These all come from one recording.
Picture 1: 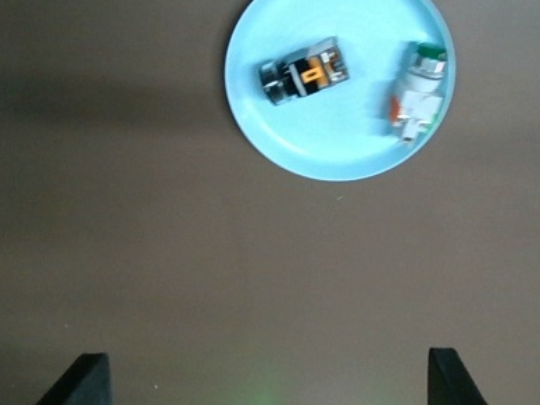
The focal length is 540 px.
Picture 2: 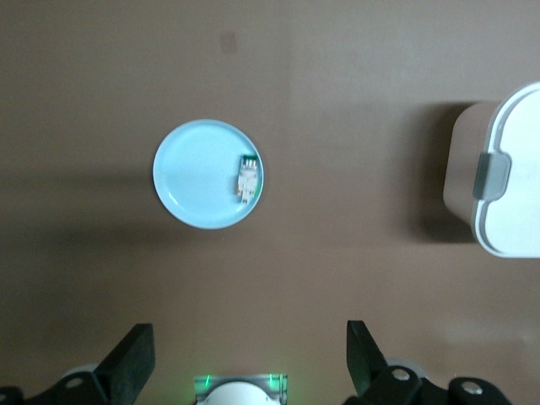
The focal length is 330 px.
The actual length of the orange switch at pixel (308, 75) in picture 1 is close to 6.7 cm.
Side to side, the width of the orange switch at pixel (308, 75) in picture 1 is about 3.7 cm.
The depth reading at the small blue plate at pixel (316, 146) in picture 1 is 48.1 cm.
